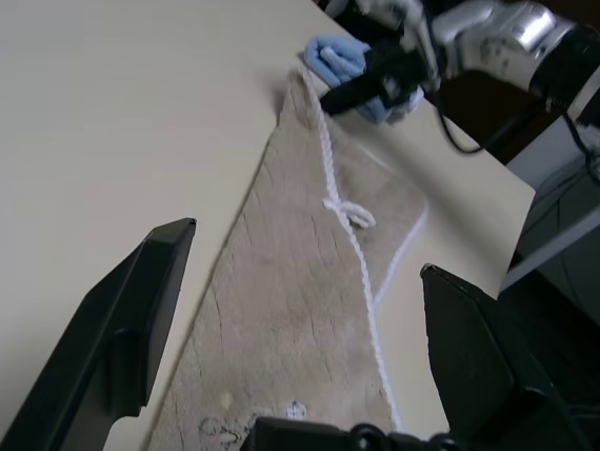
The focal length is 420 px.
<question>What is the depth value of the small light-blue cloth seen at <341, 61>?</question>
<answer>About 529 millimeters.</answer>
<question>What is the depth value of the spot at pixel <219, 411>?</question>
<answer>About 195 millimeters.</answer>
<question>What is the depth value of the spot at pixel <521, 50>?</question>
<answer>About 352 millimeters.</answer>
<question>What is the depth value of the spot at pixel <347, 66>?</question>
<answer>About 531 millimeters.</answer>
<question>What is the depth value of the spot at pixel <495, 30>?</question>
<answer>About 360 millimeters.</answer>
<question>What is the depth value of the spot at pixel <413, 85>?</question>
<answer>About 400 millimeters.</answer>
